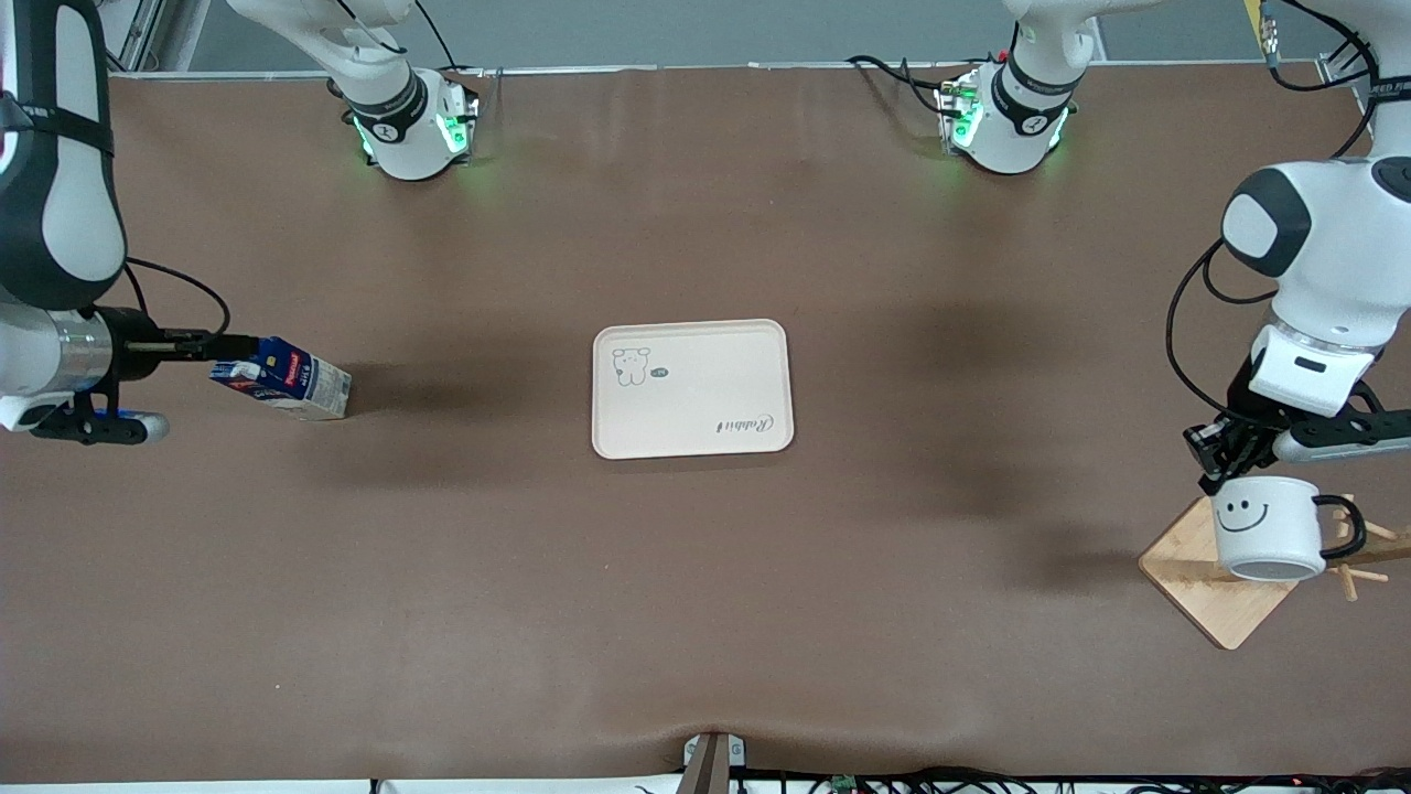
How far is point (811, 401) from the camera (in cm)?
112.3
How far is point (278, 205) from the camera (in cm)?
127.3
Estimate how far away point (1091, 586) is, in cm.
101.9
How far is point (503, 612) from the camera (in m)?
1.024
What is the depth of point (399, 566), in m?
1.049
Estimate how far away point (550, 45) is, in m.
2.446
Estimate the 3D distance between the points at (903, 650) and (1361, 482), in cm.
72.6
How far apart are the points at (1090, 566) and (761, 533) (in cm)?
46.8
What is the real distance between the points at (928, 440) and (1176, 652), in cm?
42.9
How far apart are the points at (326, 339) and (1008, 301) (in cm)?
110.9
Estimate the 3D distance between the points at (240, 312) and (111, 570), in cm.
42.8
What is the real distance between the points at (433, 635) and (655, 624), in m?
0.310
